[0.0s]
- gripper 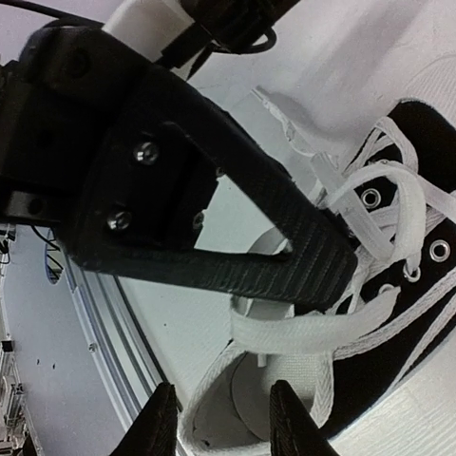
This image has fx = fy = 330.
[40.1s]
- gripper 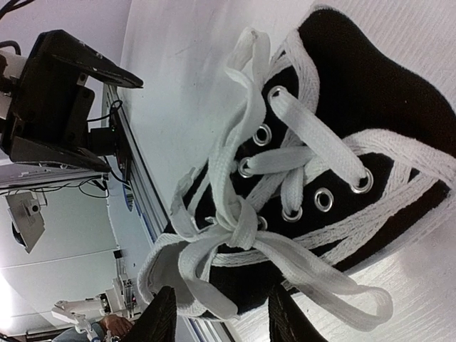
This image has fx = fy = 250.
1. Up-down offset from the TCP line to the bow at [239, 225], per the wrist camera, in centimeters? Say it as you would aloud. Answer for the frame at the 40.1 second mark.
up three centimetres
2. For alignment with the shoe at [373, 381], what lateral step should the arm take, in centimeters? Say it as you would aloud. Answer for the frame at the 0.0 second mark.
right six centimetres
